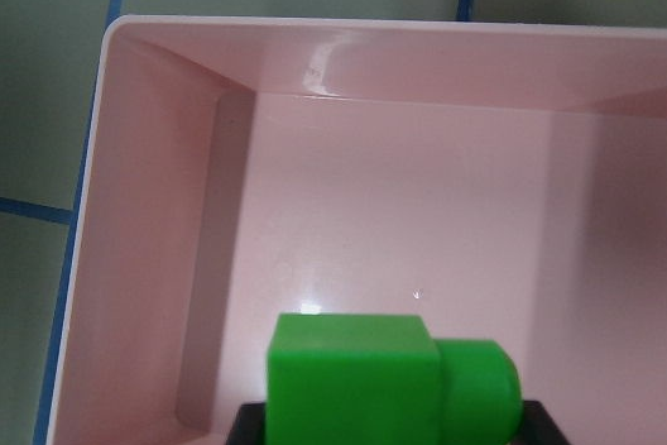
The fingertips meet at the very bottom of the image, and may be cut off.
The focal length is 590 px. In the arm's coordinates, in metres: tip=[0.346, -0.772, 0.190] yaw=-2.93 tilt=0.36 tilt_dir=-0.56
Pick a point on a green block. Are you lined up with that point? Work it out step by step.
Green block: at (355, 381)
Where the gripper would land: (388, 429)
Offset right in the image ~ 0.000 m
Offset up in the image ~ 0.017 m
Image right, in the arm's axes = (cos(yaw), sin(yaw)) = (cos(-2.93), sin(-2.93)) = (-0.978, -0.210)
Image up, in the arm's axes = (-sin(yaw), cos(yaw)) = (0.210, -0.978)
Move = offset right * image right + offset up * image up = 0.000 * (-0.978, -0.210) + 0.017 * (0.210, -0.978) = (0.004, -0.017) m
New position = tip + move = (0.346, -0.772) + (0.004, -0.017) = (0.350, -0.789) m
Distance to move = sqrt(0.004**2 + (-0.017)**2) = 0.017 m
Lined up (within 0.02 m)? 0.017 < 0.02, so yes
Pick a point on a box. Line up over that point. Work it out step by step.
Box: at (526, 186)
Where the gripper would land: (388, 429)
Offset right in the image ~ 0.046 m
Offset up in the image ~ 0.096 m
Image right, in the arm's axes = (cos(yaw), sin(yaw)) = (cos(-2.93), sin(-2.93)) = (-0.978, -0.210)
Image up, in the arm's axes = (-sin(yaw), cos(yaw)) = (0.210, -0.978)
Move = offset right * image right + offset up * image up = 0.046 * (-0.978, -0.210) + 0.096 * (0.210, -0.978) = (-0.025, -0.104) m
New position = tip + move = (0.346, -0.772) + (-0.025, -0.104) = (0.321, -0.876) m
Distance to move = sqrt((-0.025)**2 + (-0.104)**2) = 0.107 m
Lined up to begin with (within 0.02 m)? 0.107 >= 0.02, so no
